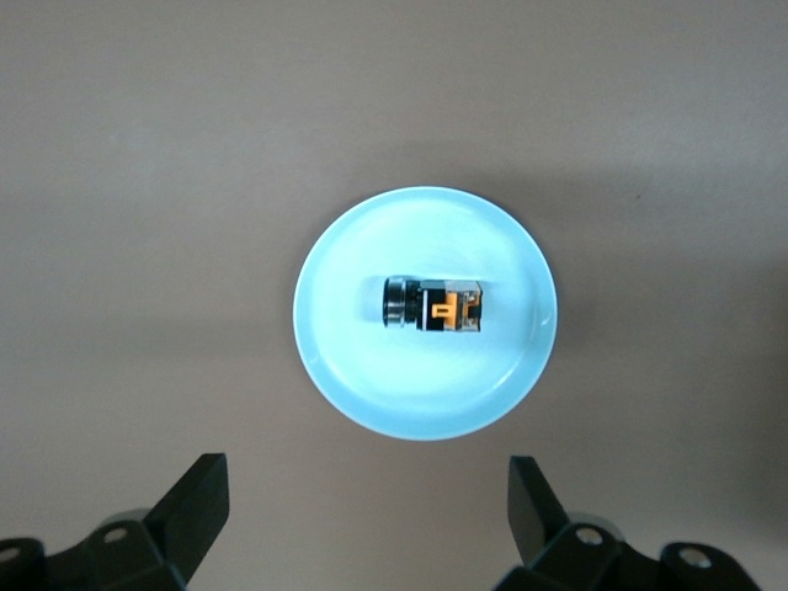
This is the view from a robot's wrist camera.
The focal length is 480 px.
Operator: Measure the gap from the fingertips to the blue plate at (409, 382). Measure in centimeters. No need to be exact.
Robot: 20
